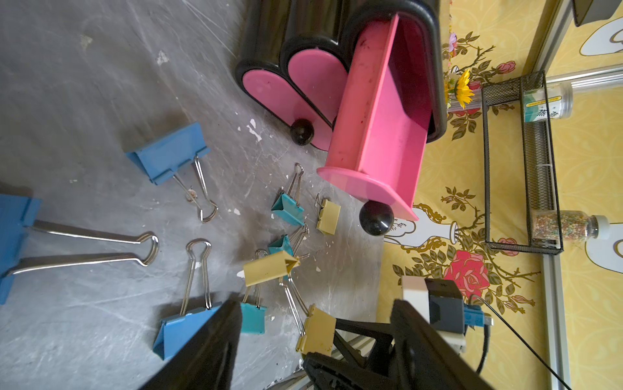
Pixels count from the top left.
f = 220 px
1. Teleop check — nudging the hand 13 cm forward, would it still be short of the blue clip located at [286, 207]?
yep
2. Can you confirm the blue clip located at [286, 207] lies to the right of the end effector?
nope
